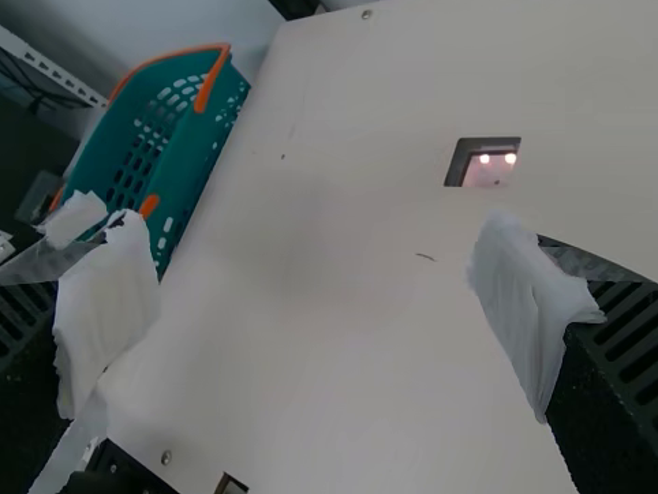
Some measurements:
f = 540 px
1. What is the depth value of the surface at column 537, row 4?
50.4 centimeters
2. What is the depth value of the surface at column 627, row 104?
40.9 centimeters
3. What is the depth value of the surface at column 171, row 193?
69.3 centimeters
